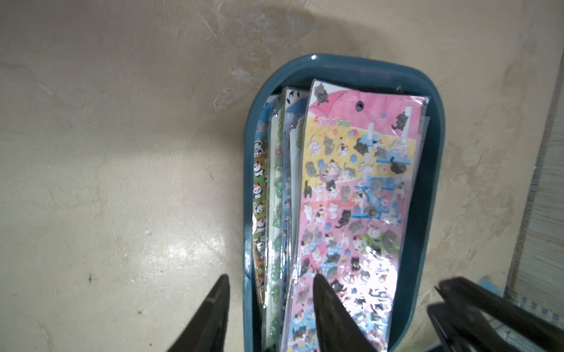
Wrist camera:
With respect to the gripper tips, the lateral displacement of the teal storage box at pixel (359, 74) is 59 mm to the right.
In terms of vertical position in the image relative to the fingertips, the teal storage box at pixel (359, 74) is further up.
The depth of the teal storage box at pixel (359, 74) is 134 mm.
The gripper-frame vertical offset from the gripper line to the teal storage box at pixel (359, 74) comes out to 83 mm up.
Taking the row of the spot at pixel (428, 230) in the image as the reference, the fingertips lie below it.
